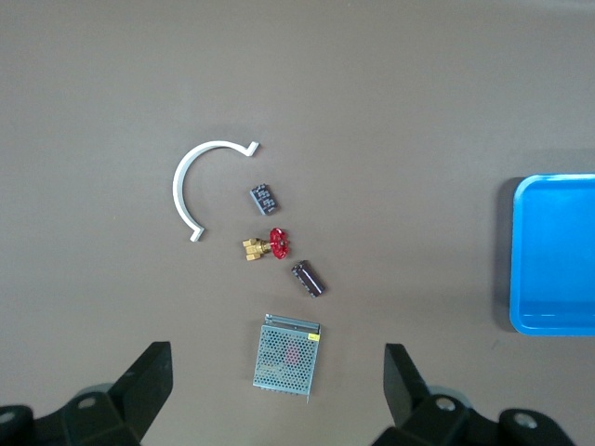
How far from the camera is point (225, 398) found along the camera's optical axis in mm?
658

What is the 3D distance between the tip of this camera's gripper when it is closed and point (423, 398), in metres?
0.071

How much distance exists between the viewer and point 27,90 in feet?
2.057

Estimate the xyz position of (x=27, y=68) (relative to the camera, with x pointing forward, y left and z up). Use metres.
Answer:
(0.624, 0.476, 0.277)

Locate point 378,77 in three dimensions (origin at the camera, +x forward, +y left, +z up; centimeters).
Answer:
(59.6, -13.0, 24.8)

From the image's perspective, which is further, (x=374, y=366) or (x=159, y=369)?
(x=374, y=366)

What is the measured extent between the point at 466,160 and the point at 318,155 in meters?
0.247

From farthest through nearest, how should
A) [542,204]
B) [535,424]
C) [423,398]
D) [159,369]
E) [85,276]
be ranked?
1. [85,276]
2. [542,204]
3. [159,369]
4. [423,398]
5. [535,424]

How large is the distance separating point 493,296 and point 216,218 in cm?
49.8

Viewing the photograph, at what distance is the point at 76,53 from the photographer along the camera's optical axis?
61.7cm

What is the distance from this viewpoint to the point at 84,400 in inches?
4.09

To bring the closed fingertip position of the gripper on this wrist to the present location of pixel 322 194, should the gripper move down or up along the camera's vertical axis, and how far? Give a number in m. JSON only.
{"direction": "up", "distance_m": 0.117}

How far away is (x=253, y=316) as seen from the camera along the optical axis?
0.642 m

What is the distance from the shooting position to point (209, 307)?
64.5cm

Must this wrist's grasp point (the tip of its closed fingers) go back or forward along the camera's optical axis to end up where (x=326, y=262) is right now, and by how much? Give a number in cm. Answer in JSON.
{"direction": "forward", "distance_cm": 46.2}

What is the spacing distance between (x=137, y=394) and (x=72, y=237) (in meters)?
0.637

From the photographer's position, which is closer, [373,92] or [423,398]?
[423,398]

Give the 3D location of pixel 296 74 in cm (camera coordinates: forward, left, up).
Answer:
(60.2, 0.7, 25.5)

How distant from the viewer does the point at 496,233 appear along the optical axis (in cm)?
60.7

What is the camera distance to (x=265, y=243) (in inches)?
24.20

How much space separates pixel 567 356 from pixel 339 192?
0.486m

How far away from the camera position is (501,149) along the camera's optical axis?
59.5cm

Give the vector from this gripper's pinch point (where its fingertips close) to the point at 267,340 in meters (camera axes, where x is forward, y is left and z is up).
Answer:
(0.448, 0.046, -0.131)

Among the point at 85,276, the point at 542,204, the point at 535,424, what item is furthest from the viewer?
the point at 85,276

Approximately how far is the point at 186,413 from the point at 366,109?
634 mm

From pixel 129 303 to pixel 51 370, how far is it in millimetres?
204

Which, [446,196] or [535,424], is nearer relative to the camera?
[535,424]
